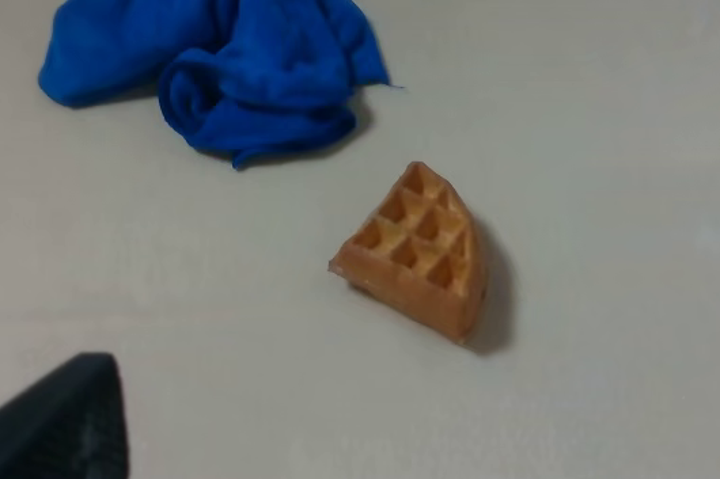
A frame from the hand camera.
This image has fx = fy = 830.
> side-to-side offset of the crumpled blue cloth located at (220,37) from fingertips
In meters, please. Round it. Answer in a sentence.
Measured left/right from the fingertips, the crumpled blue cloth located at (220,37) sits 0.11 meters left.
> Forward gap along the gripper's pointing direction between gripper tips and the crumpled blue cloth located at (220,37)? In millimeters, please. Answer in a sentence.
The forward distance from the fingertips along the approach axis to the crumpled blue cloth located at (220,37) is 430 millimeters.
